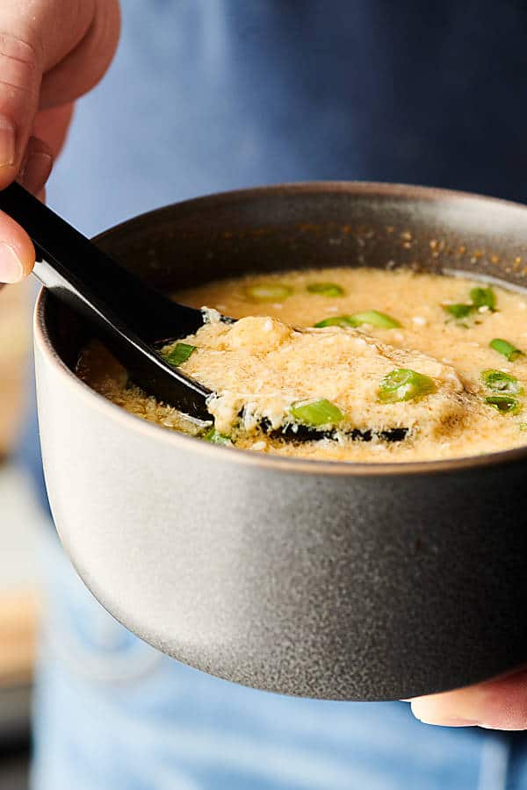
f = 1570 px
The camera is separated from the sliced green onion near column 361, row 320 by 0.338 m.
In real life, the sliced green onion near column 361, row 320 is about 0.018 m long.
